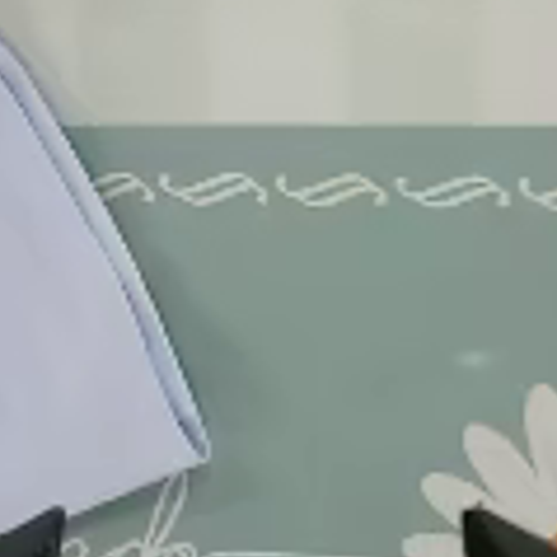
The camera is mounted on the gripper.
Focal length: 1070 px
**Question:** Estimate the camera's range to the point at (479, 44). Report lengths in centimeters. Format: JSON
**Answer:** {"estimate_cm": 31.2}

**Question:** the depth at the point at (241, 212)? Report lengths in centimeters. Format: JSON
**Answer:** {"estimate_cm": 32.8}

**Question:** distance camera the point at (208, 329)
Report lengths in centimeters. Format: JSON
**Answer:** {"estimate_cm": 33.5}

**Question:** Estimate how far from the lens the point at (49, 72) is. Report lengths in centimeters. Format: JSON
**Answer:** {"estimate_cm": 33.0}

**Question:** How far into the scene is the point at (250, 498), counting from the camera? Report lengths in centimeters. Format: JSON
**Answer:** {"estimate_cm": 34.1}

